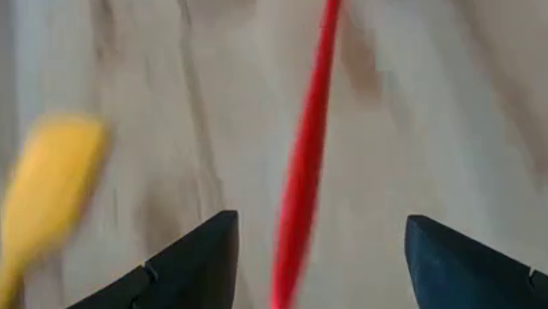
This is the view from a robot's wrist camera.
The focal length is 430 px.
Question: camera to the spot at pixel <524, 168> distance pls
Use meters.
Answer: About 0.177 m

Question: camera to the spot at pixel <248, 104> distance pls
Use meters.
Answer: About 0.207 m

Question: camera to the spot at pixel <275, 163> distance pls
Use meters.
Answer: About 0.194 m

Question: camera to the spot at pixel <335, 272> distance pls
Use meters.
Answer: About 0.174 m

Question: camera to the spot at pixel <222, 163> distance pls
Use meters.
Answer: About 0.198 m

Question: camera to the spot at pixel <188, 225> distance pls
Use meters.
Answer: About 0.190 m

